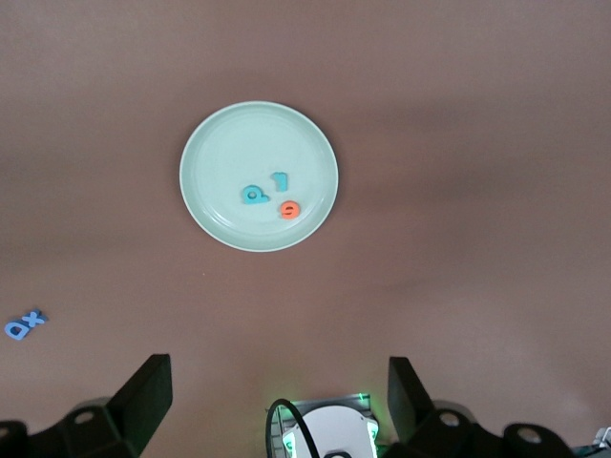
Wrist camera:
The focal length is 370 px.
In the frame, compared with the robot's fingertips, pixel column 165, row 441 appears lower.
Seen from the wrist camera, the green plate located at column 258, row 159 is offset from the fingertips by 5.0 cm left.
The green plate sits 47.5 cm from the camera.
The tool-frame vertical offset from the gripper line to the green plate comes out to 11.4 cm up.
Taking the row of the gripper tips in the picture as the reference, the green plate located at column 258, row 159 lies above it.
